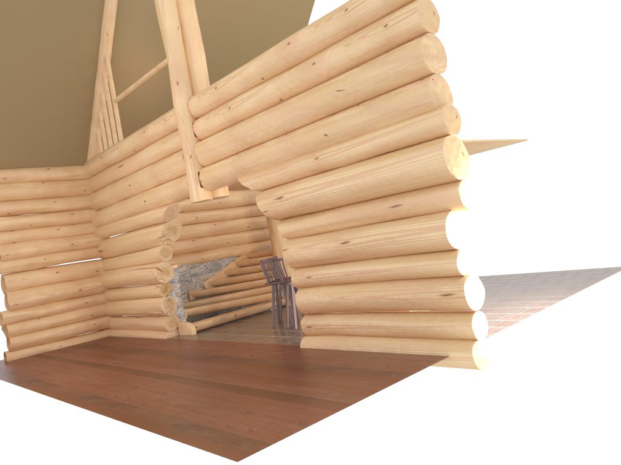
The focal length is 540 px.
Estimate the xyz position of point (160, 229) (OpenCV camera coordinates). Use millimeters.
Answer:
(-3142, -70, 11258)

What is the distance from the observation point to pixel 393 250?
664cm

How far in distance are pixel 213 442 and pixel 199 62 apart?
7.45 m

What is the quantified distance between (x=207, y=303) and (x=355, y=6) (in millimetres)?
8181

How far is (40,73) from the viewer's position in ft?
38.9

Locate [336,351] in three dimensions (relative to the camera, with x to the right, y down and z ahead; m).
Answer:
(0.35, 1.63, 7.36)

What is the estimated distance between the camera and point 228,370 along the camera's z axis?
7.33 m

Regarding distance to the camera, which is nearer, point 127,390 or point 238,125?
point 127,390

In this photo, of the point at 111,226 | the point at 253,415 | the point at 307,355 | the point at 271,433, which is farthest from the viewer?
the point at 111,226

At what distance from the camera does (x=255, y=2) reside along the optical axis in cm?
1426

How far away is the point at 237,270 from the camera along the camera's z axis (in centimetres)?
1392

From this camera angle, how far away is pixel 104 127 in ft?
42.9

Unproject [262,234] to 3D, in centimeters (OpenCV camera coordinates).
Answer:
(-132, 4, 1487)

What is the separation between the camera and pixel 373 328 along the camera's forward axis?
701 centimetres

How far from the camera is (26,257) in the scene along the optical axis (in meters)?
12.7

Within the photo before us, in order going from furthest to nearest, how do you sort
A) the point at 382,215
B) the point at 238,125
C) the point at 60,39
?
the point at 60,39 > the point at 238,125 > the point at 382,215

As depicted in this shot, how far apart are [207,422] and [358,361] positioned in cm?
212

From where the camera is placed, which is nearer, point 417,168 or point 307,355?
point 417,168

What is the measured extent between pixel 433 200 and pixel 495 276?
6.74 m

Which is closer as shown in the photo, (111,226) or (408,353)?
(408,353)

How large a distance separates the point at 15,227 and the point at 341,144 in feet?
29.7

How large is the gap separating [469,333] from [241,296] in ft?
26.2

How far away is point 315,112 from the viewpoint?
7.39 metres
